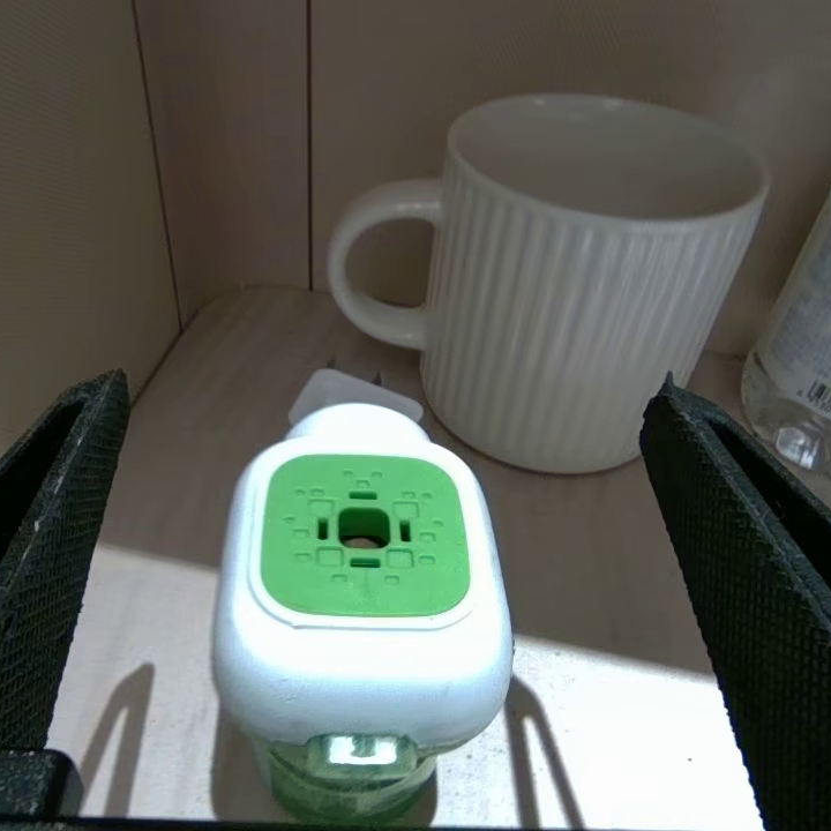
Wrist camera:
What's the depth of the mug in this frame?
around 20.5 cm
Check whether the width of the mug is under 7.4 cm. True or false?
false
